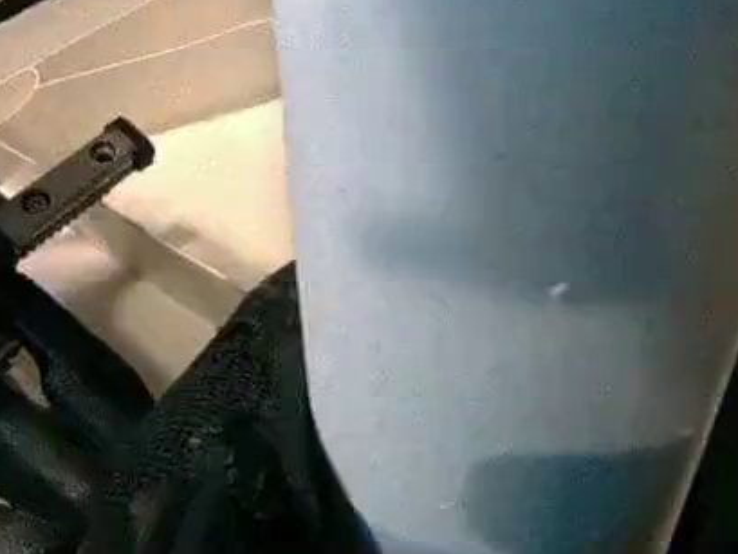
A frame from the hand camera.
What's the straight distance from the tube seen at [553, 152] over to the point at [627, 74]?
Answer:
0.7cm.
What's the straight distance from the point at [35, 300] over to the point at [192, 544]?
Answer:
15.6cm.
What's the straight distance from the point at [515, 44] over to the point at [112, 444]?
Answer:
18.4cm.
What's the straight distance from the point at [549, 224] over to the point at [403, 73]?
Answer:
1.5cm.
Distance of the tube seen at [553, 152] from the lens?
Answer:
4.7cm.
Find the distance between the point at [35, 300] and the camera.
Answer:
19.7cm.
